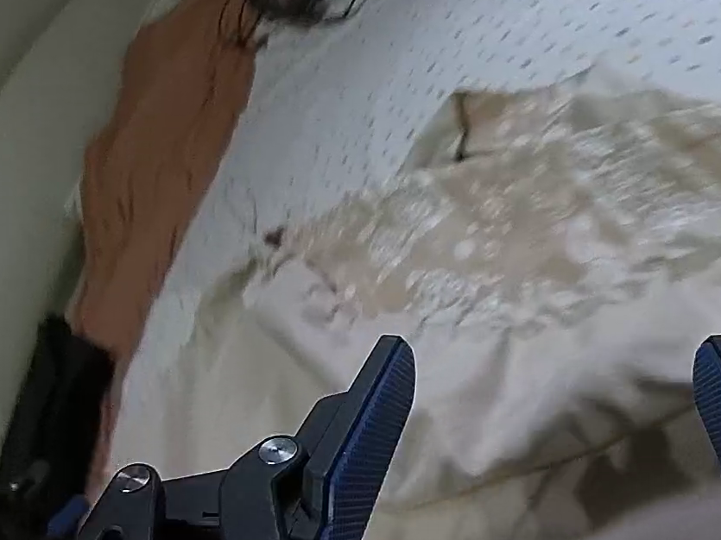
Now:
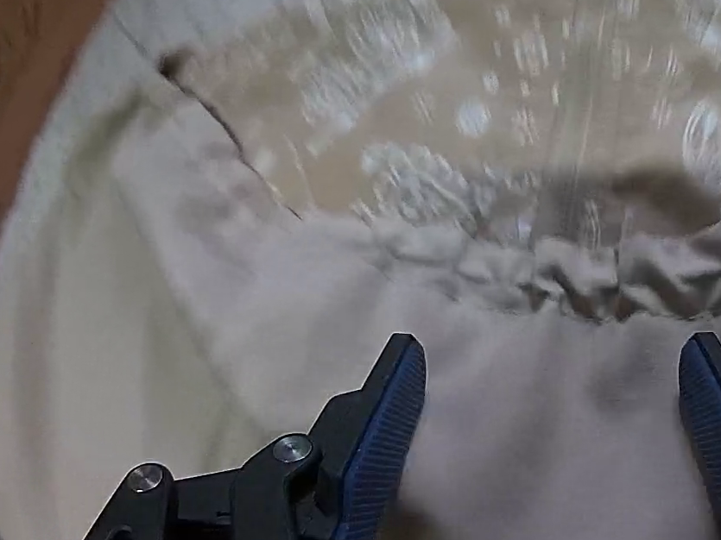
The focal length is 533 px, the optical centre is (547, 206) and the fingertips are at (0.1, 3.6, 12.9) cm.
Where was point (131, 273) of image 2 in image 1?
[263, 369]
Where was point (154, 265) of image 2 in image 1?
[284, 357]
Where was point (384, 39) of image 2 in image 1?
[411, 211]
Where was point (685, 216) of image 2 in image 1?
[569, 277]
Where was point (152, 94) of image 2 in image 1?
[263, 257]
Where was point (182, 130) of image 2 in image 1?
[290, 277]
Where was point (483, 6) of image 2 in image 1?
[463, 183]
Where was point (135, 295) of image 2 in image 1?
[265, 385]
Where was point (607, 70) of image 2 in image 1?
[531, 208]
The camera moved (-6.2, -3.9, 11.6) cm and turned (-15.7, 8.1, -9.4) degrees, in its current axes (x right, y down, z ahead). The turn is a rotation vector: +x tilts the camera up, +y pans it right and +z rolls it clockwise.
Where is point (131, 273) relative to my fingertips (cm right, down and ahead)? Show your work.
In image 1: (263, 369)
Lens distortion: too large to triangulate
Estimated depth ≈ 18.2 cm
Right of the camera ≈ -18.5 cm
Down from the camera ≈ 3.0 cm
From the fingertips = (right, down, depth) − fingertips = (-18.5, 3.0, 18.2) − (0.1, 3.6, 12.9) = (-18.6, -0.6, 5.3) cm
Would closing now pinch that exact spot? no
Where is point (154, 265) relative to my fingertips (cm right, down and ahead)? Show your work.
In image 1: (284, 357)
Lens distortion: too large to triangulate
Estimated depth ≈ 17.8 cm
Right of the camera ≈ -16.6 cm
Down from the camera ≈ 2.5 cm
From the fingertips = (right, down, depth) − fingertips = (-16.6, 2.5, 17.8) − (0.1, 3.6, 12.9) = (-16.7, -1.1, 4.9) cm
Would closing now pinch that exact spot? no
